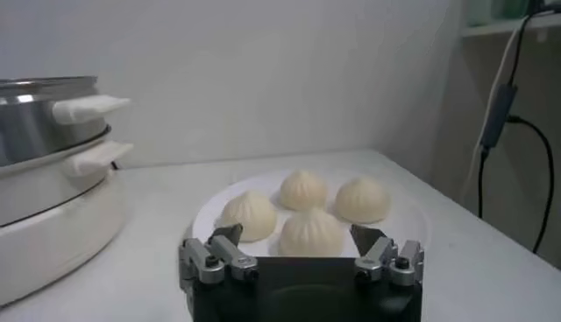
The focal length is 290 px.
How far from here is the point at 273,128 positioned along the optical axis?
727mm

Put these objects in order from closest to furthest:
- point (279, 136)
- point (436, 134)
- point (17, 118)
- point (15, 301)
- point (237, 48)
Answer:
point (17, 118) < point (15, 301) < point (237, 48) < point (279, 136) < point (436, 134)

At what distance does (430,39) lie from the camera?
71.8 cm

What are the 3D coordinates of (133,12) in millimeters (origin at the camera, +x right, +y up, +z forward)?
(-311, 315, 597)

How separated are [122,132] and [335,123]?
0.516 m

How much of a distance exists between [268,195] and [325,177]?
0.127m

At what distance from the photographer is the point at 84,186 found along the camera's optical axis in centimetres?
34.0

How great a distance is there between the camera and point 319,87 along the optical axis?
71.2 centimetres

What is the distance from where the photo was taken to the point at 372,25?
0.683m

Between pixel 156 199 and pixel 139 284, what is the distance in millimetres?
225

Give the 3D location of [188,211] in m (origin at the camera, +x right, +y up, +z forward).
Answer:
(-0.155, -0.077, 0.475)

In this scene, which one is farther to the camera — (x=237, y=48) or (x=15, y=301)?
(x=237, y=48)

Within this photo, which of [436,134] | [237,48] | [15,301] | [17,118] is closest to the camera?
[17,118]

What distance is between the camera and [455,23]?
0.715 metres

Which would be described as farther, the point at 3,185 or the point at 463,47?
the point at 463,47

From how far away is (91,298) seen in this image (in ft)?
0.984

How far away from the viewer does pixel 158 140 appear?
692mm

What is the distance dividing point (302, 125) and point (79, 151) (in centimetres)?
50.6

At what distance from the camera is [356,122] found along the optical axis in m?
0.761

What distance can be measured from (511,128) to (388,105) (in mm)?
405

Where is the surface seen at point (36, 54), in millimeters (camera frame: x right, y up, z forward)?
(-516, 229, 601)

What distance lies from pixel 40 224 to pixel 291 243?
0.264 meters

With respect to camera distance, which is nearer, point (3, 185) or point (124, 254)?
point (3, 185)
